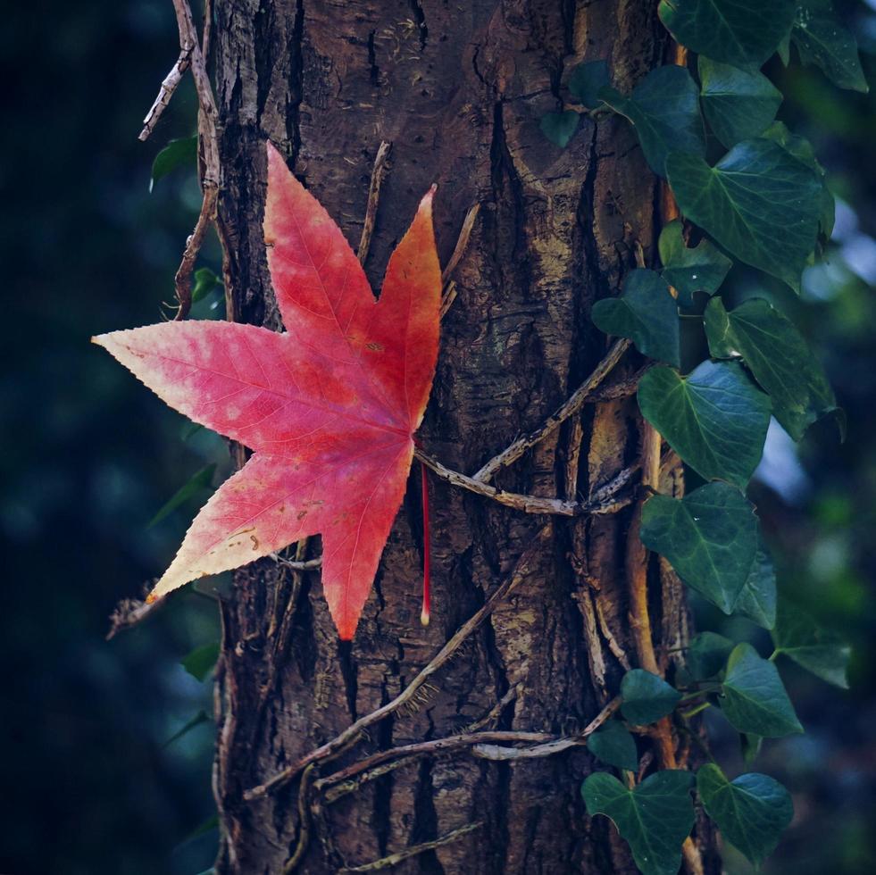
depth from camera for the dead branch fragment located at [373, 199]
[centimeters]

39.3 cm

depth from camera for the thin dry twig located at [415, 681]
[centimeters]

41.9 cm

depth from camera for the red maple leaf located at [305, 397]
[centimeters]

39.2 cm

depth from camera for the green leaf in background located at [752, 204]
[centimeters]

38.1 cm

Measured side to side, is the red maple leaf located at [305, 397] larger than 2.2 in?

yes

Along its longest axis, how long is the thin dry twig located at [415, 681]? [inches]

5.0 in

